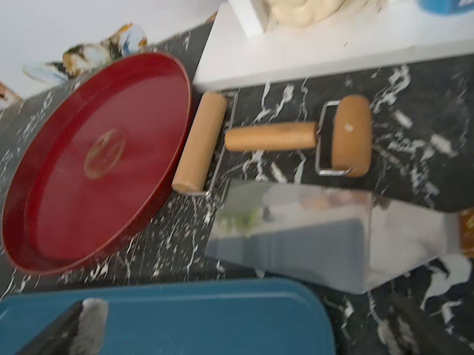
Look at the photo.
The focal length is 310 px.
### how far left or right do the fingers have to go to be in line with the metal spatula
A) right by 7.0 centimeters B) left by 7.0 centimeters
A) right by 7.0 centimeters

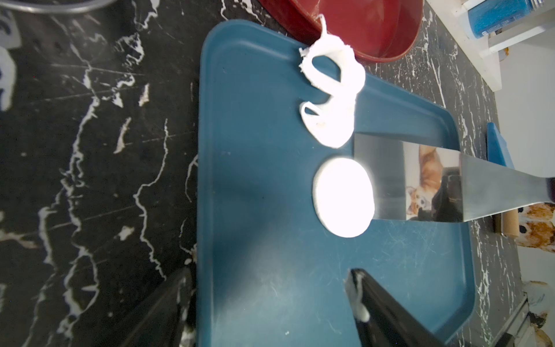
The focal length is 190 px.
### how far left or right do the fingers have to go to be in line with the blue tray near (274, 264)
right by 0.2 centimeters

